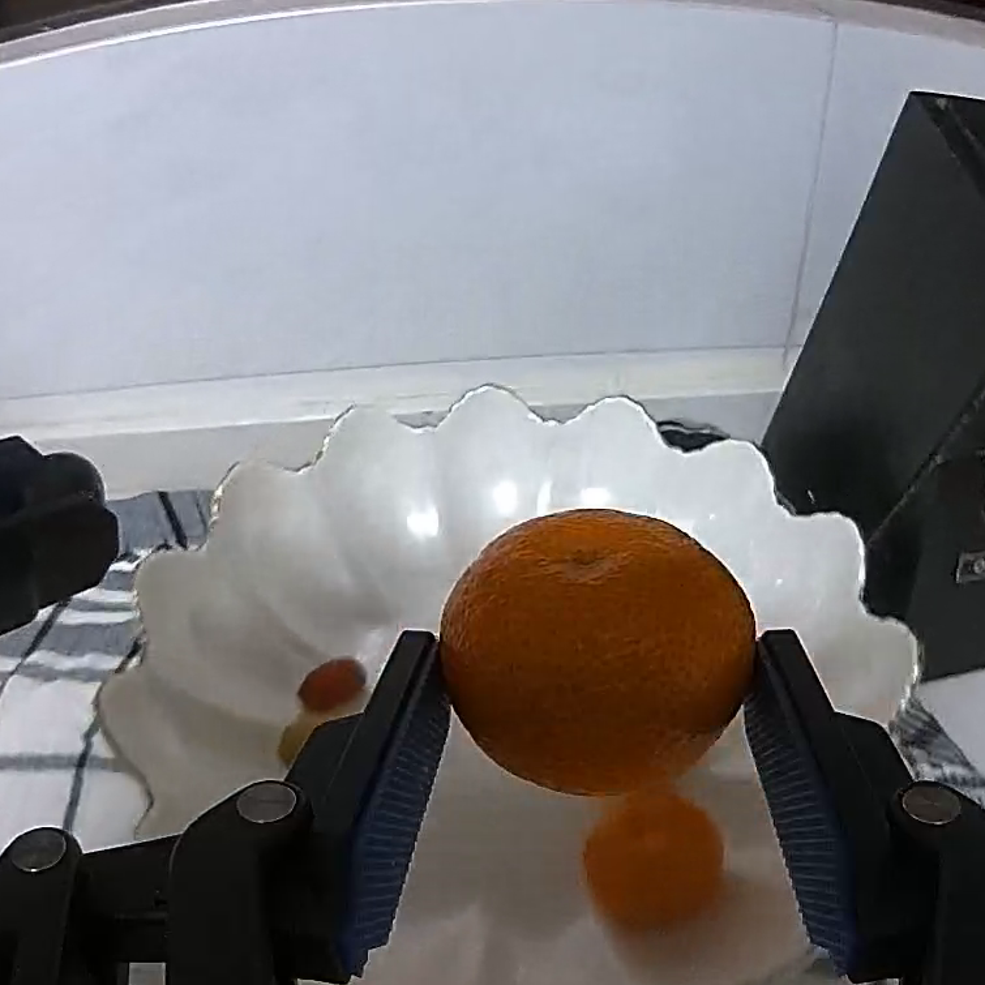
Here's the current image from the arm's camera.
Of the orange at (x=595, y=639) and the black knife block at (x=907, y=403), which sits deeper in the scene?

black knife block

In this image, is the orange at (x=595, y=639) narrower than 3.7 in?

yes

